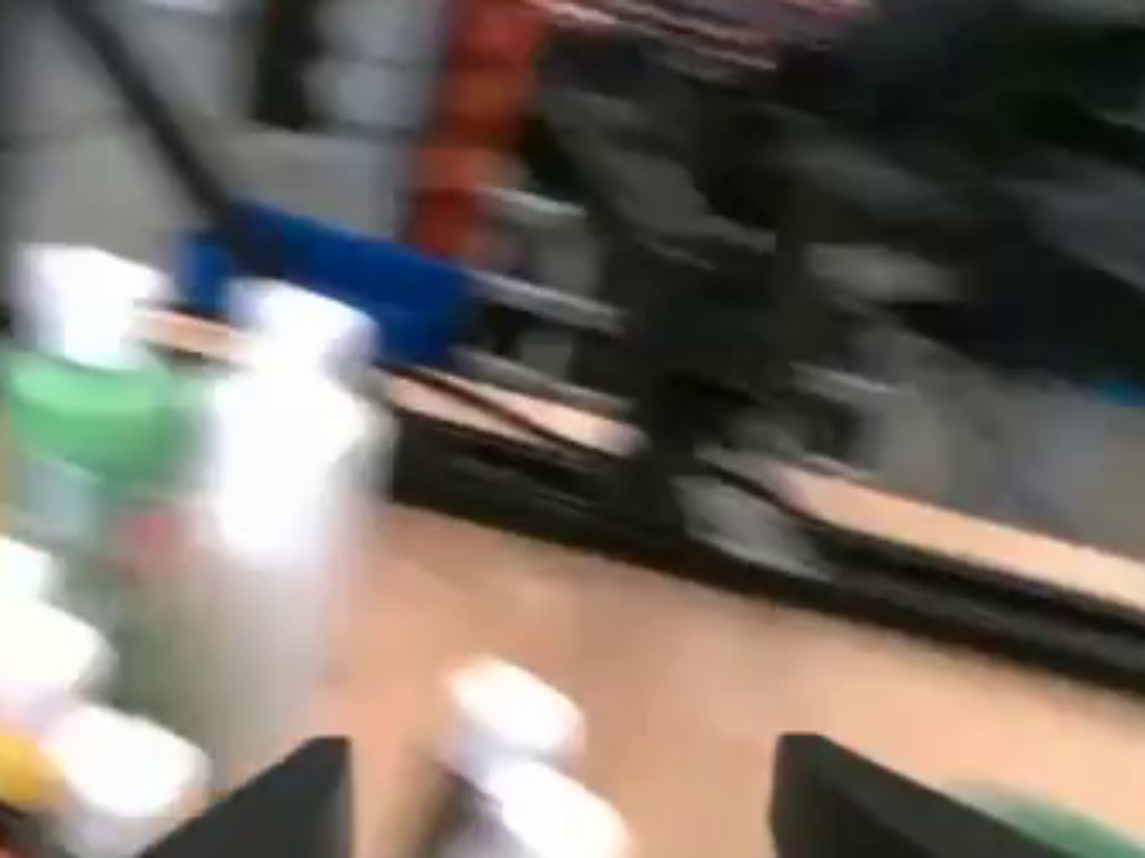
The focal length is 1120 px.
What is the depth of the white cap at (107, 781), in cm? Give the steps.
True size ≈ 3.0 cm
Opposite edges: (59, 834), (159, 726)
Size in the image = √((159 - 59)² + (834 - 726)²) = 147 px
Depth = focal length × true size / size in the image = 1120 × 3.0 / 147 = 22.9 cm
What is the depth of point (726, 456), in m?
0.543
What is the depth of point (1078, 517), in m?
2.709
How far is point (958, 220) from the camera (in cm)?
34.1
